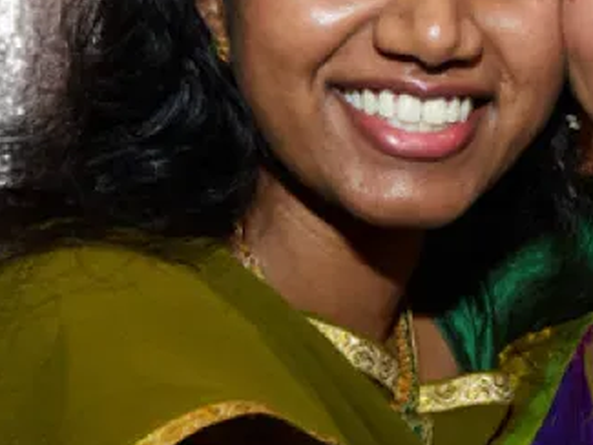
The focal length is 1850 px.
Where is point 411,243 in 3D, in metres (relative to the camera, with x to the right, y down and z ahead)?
(0.13, 0.02, 2.06)

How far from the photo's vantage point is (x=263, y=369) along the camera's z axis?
1.63 m

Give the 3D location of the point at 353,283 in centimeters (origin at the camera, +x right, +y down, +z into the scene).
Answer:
(6, 7, 200)

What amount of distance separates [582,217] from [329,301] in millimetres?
414

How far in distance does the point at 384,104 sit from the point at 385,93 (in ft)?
0.04

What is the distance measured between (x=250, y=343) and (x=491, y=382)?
434 mm

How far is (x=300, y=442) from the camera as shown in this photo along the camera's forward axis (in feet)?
5.28

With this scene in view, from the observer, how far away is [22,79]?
2661 mm

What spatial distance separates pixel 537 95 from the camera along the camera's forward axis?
1846 mm

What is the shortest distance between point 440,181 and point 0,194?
0.51m

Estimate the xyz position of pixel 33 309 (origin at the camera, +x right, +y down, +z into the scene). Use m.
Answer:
(-0.23, 0.08, 1.70)

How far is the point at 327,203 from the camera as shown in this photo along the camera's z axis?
6.51 feet

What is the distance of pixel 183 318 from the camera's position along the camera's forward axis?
1.68 m

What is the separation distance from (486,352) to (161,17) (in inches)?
21.6

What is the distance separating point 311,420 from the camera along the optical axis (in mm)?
1602

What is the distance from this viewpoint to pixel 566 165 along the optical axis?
224 cm

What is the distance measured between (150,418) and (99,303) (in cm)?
18

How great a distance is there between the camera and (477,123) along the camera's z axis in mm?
1841
